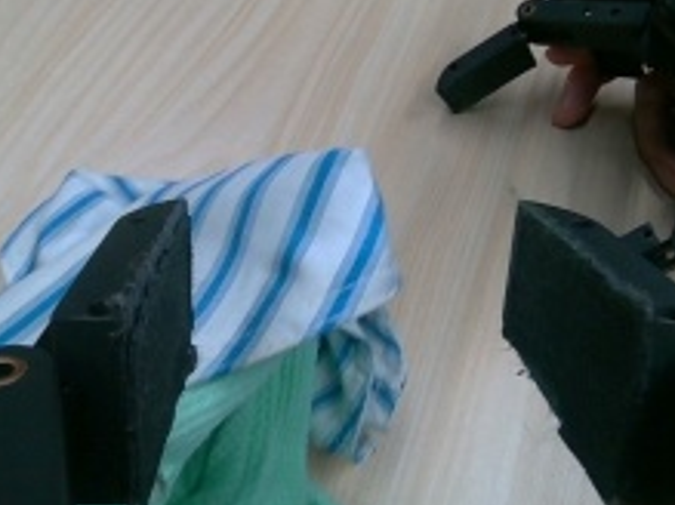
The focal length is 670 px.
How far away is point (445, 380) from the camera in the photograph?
0.225 meters

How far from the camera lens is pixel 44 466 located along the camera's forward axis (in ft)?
0.182

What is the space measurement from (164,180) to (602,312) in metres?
0.189

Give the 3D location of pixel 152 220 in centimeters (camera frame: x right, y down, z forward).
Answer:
(-2.6, -0.5, 9.4)

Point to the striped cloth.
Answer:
(257, 247)

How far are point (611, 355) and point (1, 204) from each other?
208mm

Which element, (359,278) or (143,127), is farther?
(143,127)

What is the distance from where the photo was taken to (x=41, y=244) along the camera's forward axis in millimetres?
209

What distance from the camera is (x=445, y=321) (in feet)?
0.777

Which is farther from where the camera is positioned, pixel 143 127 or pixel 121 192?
pixel 143 127

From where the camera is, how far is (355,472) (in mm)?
202

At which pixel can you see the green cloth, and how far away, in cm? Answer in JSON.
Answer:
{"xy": [248, 488], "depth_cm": 18.0}

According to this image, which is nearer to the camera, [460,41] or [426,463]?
[426,463]

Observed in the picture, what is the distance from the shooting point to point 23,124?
0.243m

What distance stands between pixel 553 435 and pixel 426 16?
8.09 inches

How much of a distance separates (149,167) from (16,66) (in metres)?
0.075

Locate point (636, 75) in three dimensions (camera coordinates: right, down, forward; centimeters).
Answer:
(12.4, -7.4, 28.3)

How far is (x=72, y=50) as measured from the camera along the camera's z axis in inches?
10.56

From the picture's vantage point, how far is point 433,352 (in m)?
0.230
